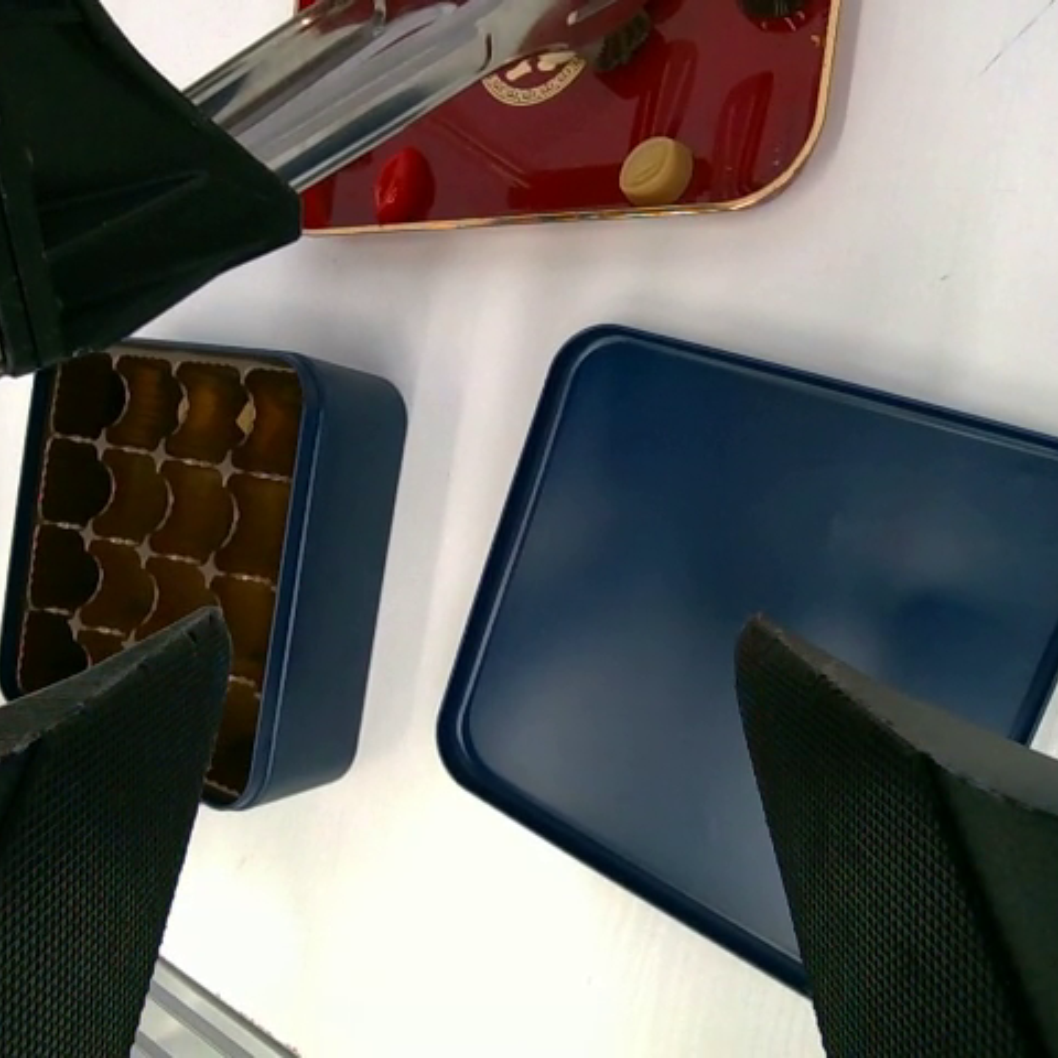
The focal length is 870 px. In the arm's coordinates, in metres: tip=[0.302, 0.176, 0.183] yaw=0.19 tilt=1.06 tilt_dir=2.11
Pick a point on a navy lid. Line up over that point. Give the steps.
Navy lid: pixel (699, 490)
Going straight down, the gripper lands at: (747, 620)
Gap right in the picture ≈ -0.015 m
Gap up in the picture ≈ 0.046 m
Picture right, in the arm's axes = (cos(yaw), sin(yaw)) = (cos(0.19), sin(0.19)) = (0.982, 0.189)
Picture up, in the arm's axes = (-sin(yaw), cos(yaw)) = (-0.189, 0.982)
Move = gap right × picture right + gap up × picture up = -0.015 × (0.982, 0.189) + 0.046 × (-0.189, 0.982) = (-0.023, 0.042) m
Goal = tip + move = (0.302, 0.176) + (-0.023, 0.042) = (0.279, 0.218) m
Distance to move = √((-0.023)² + 0.042²) = 0.048 m
Lined up already (within 0.02 m)? 0.048 ≥ 0.02, so no
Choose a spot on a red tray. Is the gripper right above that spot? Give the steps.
Red tray: pixel (532, 144)
Going straight down, the gripper lands at: (747, 620)
Gap right in the picture ≈ -0.077 m
Gap up in the picture ≈ 0.187 m
Picture right, in the arm's axes = (cos(yaw), sin(yaw)) = (cos(0.19), sin(0.19)) = (0.982, 0.189)
Picture up, in the arm's axes = (-sin(yaw), cos(yaw)) = (-0.189, 0.982)
Move = gap right × picture right + gap up × picture up = -0.077 × (0.982, 0.189) + 0.187 × (-0.189, 0.982) = (-0.111, 0.169) m
Goal = tip + move = (0.302, 0.176) + (-0.111, 0.169) = (0.191, 0.345) m
Distance to move = √((-0.111)² + 0.169²) = 0.202 m
Lined up (within 0.02 m)? 0.202 ≥ 0.02, so no
